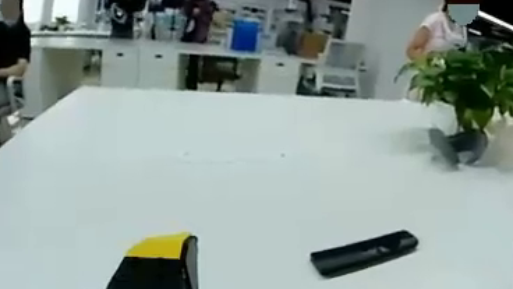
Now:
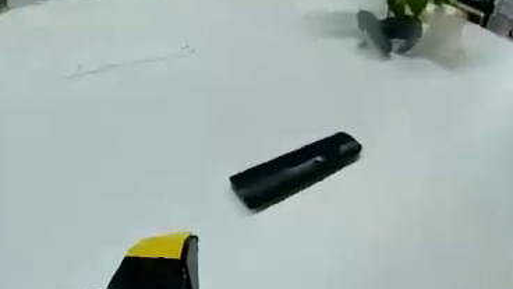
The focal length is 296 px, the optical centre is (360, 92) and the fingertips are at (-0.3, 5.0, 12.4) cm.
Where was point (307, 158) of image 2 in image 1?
[373, 246]
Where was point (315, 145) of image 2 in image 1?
[381, 238]
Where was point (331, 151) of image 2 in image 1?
[392, 244]
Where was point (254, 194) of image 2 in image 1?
[328, 266]
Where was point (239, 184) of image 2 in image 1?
[317, 258]
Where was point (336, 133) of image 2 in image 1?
[399, 230]
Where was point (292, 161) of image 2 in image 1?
[360, 247]
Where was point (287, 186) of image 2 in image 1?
[356, 264]
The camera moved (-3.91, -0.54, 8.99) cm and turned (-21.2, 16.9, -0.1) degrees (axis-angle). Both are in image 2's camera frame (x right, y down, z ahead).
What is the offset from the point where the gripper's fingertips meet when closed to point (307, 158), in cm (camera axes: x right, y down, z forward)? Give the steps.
Match in image 1: (373, 246)
Lens distortion: too large to triangulate
Depth by eye: about 29.2 cm
Right of the camera: about -5.4 cm
Down from the camera: about 6.6 cm
Offset = (right, down, depth) - fingertips = (-5.4, 6.6, 29.2) - (-0.3, 5.0, 12.4) = (-5.1, 1.6, 16.8) cm
Would the fingertips close on that exact spot? no
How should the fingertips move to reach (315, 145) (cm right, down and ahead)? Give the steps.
Match in image 1: (381, 238)
Lens distortion: too large to triangulate
Depth by eye: about 31.1 cm
Right of the camera = (x - centre x) * depth / focal length = (315 - 360) * 31.1 / 296 = -4.7 cm
Down from the camera = (y - centre y) * depth / focal length = (145 - 92) * 31.1 / 296 = 5.6 cm
Offset = (right, down, depth) - fingertips = (-4.7, 5.6, 31.1) - (-0.3, 5.0, 12.4) = (-4.4, 0.6, 18.7) cm
Would the fingertips close on that exact spot? no
